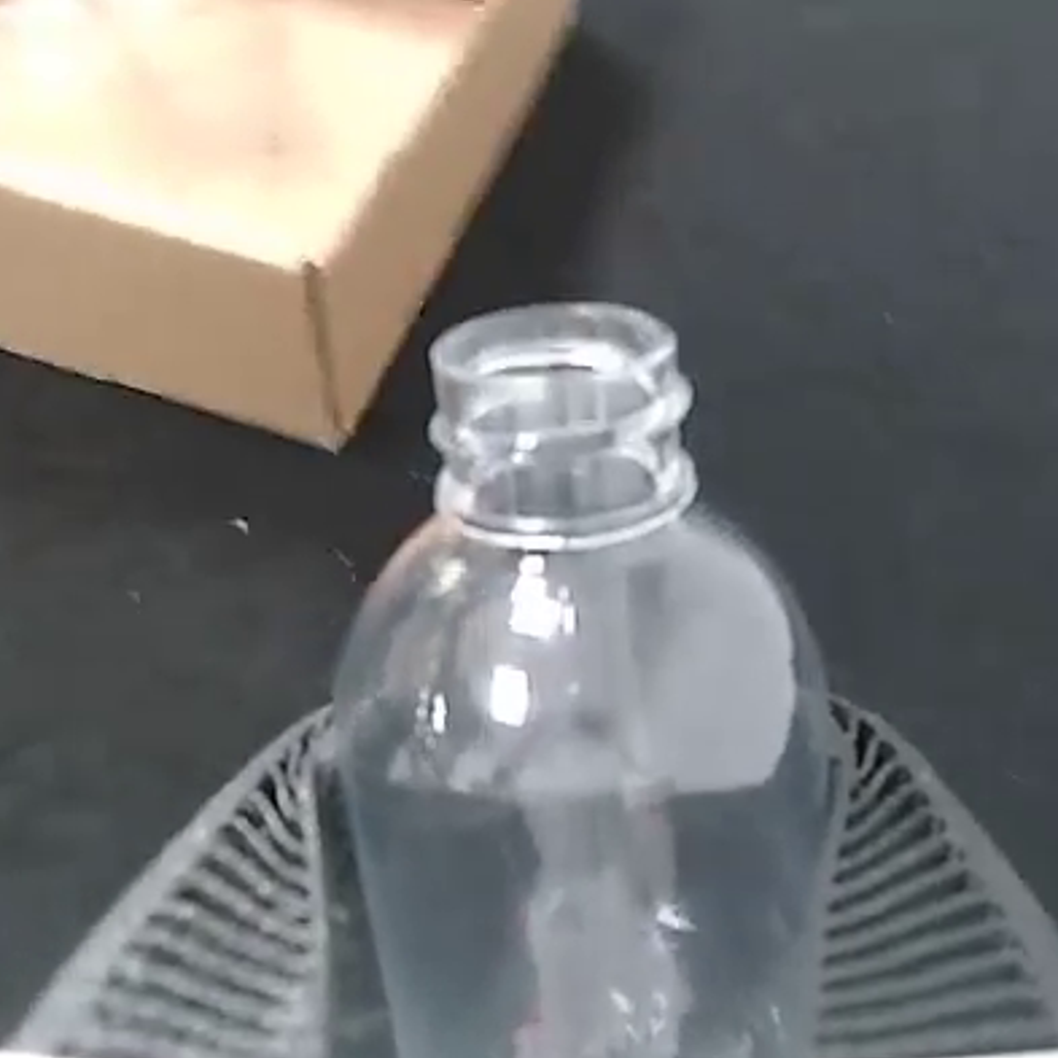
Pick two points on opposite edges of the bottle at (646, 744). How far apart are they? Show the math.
Actual span ≈ 5.4 cm
Edge pixels: (337, 744), (830, 744)
Apparent span = 830 - 337 = 493 px
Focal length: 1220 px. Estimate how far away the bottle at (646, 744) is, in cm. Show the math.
Distance from the camera = focal length * actual span / apparent span = 1220 * 5.4 / 493 = 13.4 cm
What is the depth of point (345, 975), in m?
0.121
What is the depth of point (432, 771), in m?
0.125
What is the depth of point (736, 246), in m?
0.280
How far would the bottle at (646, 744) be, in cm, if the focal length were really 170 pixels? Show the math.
Distance from the camera = focal length * actual span / apparent span = 170 * 5.4 / 493 = 1.9 cm
